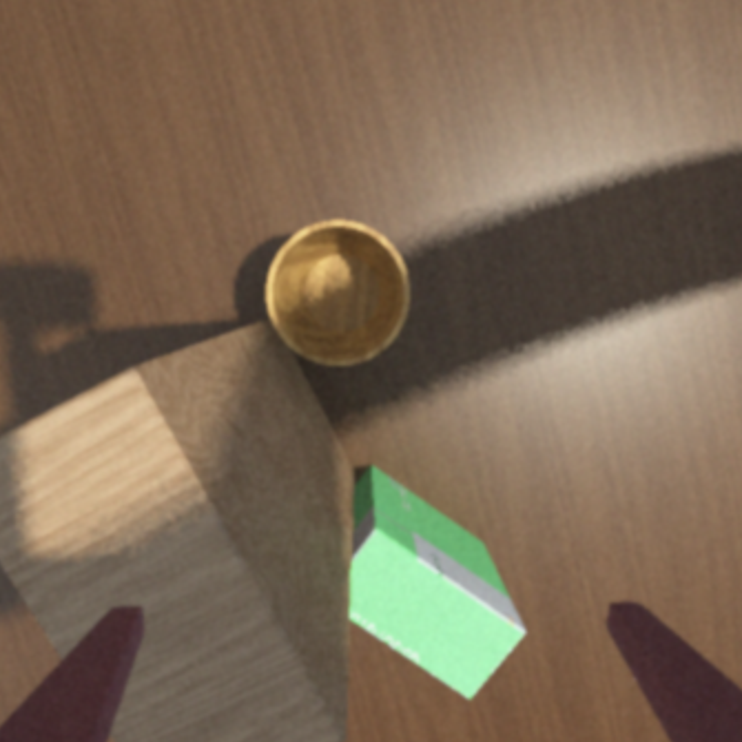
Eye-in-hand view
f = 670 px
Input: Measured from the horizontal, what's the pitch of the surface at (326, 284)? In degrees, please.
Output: 0
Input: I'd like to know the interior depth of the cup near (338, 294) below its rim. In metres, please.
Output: 0.055
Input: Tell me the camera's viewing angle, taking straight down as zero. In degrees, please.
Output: 7
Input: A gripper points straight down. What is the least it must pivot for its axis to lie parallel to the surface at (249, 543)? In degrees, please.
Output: 0
